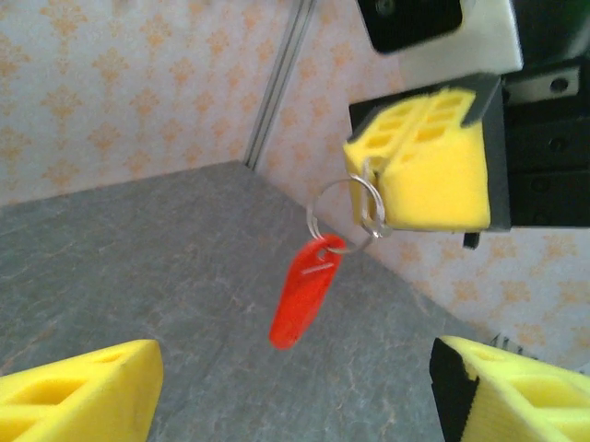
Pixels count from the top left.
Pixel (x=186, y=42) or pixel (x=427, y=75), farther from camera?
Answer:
Between pixel (x=186, y=42) and pixel (x=427, y=75), the greater distance from the camera belongs to pixel (x=186, y=42).
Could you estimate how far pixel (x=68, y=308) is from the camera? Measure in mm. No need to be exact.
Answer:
In camera coordinates, pixel (x=68, y=308) has a depth of 456 mm.
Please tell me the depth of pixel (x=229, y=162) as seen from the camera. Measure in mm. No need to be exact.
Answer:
Seen from the camera, pixel (x=229, y=162) lies at a depth of 948 mm.
